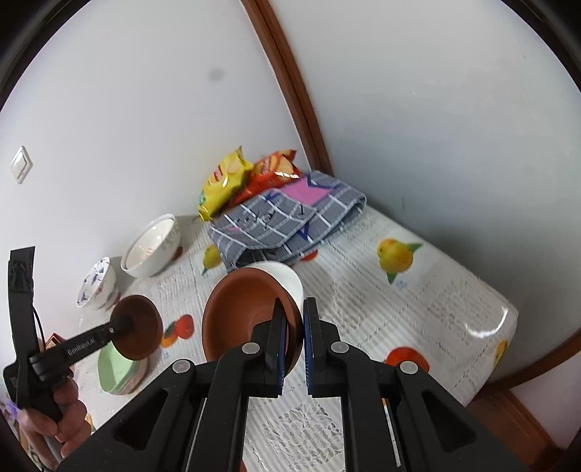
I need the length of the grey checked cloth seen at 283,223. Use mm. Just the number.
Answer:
250
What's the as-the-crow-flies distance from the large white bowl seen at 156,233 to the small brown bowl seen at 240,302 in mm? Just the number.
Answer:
548
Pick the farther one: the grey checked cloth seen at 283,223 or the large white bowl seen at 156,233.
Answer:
large white bowl
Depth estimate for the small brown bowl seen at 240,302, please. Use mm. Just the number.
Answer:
135
